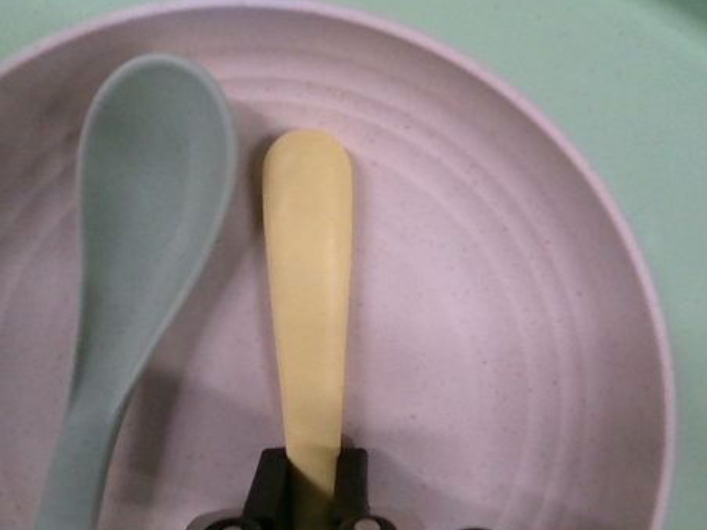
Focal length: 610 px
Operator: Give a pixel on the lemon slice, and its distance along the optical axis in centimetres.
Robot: I don't see any lemon slice in this image.
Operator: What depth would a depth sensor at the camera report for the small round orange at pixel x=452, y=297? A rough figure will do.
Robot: I'd need a view that shows the small round orange, and this one doesn't.
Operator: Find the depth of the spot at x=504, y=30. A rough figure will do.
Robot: 16 cm
